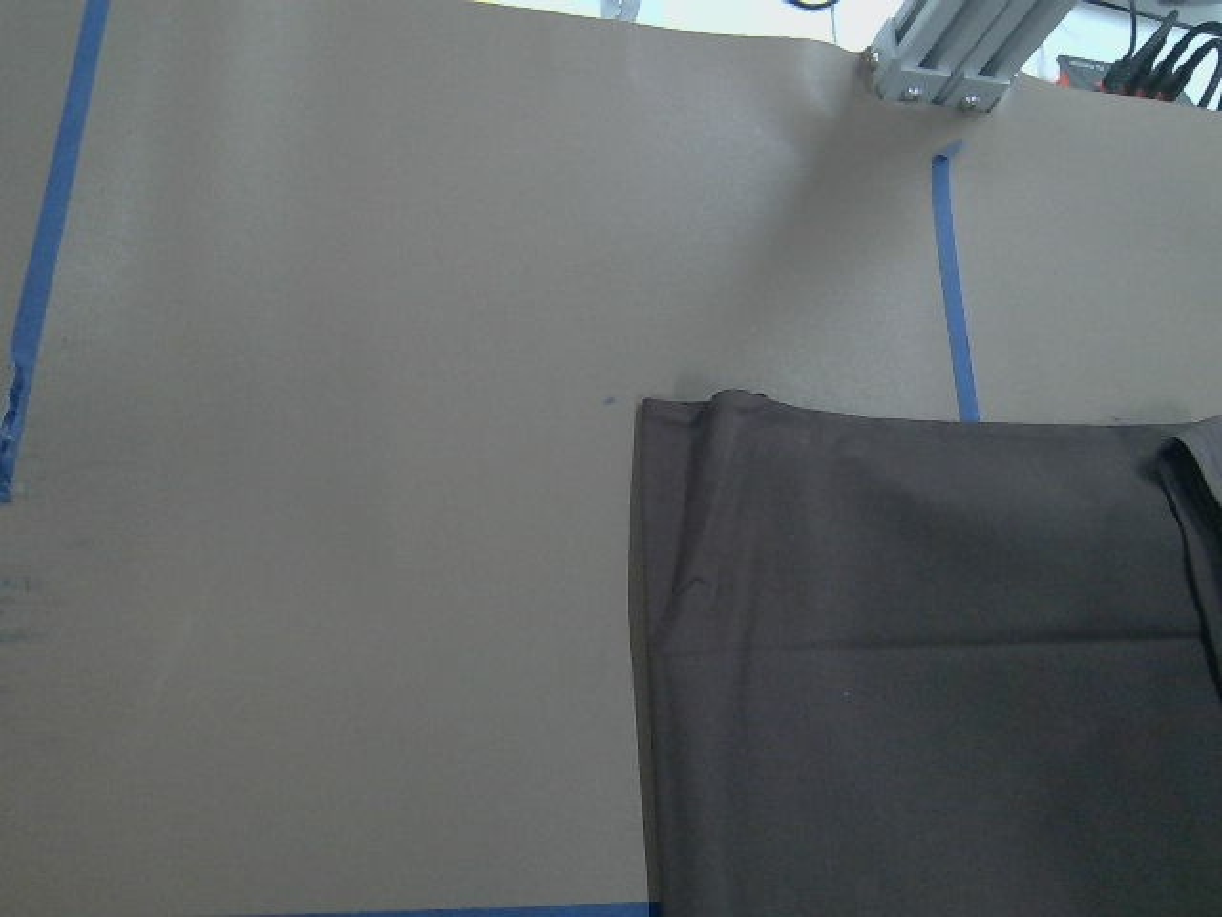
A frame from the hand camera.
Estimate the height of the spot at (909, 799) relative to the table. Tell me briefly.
It's 0.0 in up.
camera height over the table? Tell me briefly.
The camera is at 13.6 in.
